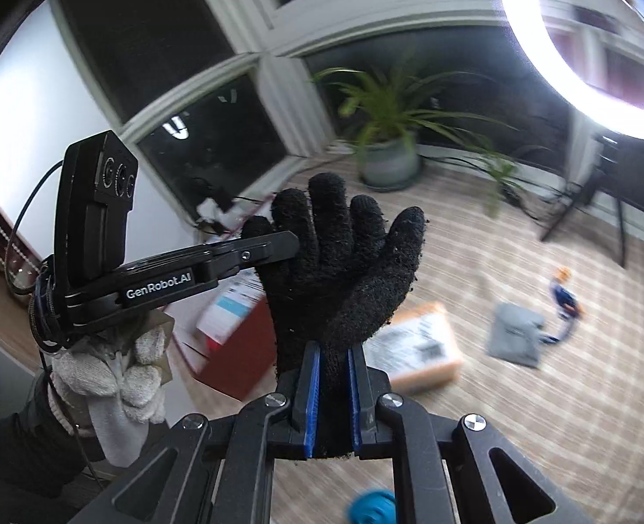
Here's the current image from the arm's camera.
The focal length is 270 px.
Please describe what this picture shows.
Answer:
A gripper holds up a black knitted glove above a checked surface with several items on it, while a gloved hand is visible on the left and a potted plant stands near dark windows.
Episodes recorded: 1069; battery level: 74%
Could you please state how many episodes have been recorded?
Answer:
1069 episodes
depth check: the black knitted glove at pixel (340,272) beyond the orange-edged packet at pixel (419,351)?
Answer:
no
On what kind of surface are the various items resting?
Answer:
They are resting on a beige and white checked surface.
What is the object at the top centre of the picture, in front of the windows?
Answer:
A green potted plant
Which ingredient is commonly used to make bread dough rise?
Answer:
Yeast
